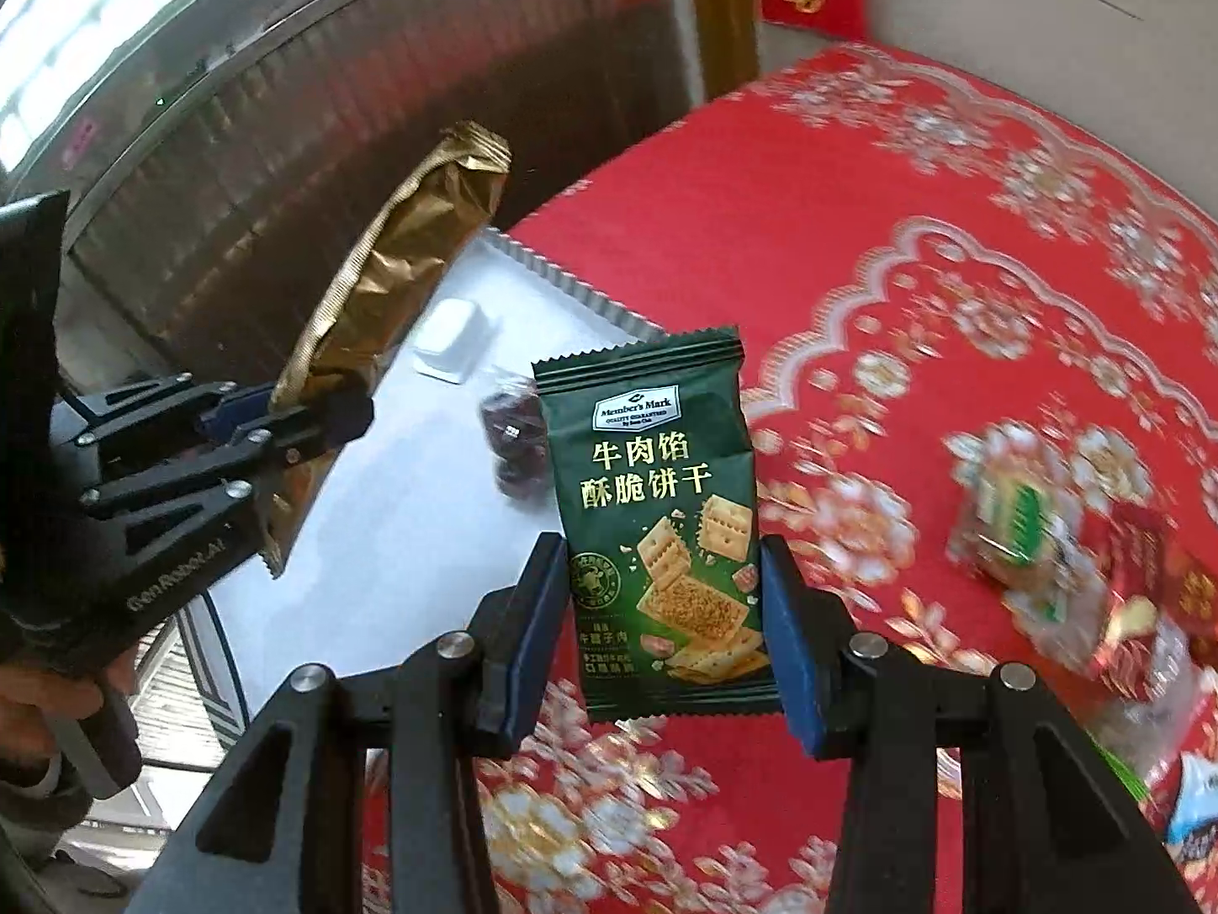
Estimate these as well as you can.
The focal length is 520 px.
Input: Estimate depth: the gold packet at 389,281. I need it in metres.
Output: 0.146m.
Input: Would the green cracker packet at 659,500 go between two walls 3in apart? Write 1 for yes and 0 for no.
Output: 1
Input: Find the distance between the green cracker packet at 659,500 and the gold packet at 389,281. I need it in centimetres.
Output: 11.0cm.
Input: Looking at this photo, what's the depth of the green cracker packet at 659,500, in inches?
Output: 4.6in.
